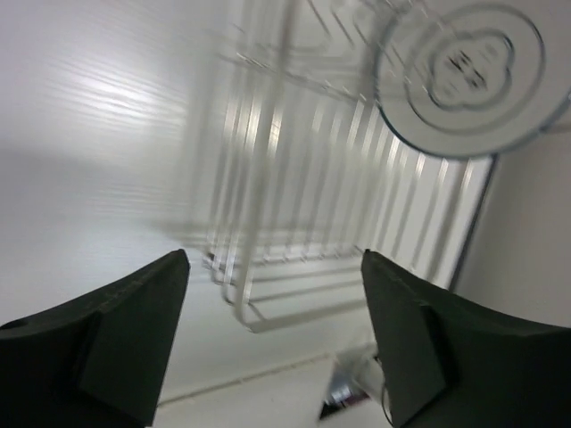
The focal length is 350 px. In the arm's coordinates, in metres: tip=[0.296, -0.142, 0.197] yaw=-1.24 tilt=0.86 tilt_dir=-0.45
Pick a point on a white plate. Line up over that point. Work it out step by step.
White plate: at (480, 70)
Where the gripper would land: (134, 184)
Error right in the picture ≈ 0.319 m
Error up in the picture ≈ 0.095 m
Picture right, in the arm's axes = (cos(yaw), sin(yaw)) = (cos(-1.24), sin(-1.24)) = (0.325, -0.946)
Picture up, in the arm's axes = (-sin(yaw), cos(yaw)) = (0.946, 0.325)
Move = error right × picture right + error up × picture up = 0.319 × (0.325, -0.946) + 0.095 × (0.946, 0.325) = (0.194, -0.271) m
Goal = tip + move = (0.296, -0.142) + (0.194, -0.271) = (0.490, -0.413) m
Distance to move = √(0.194² + (-0.271)²) = 0.333 m
Lined up already (within 0.02 m)? 0.333 ≥ 0.02, so no
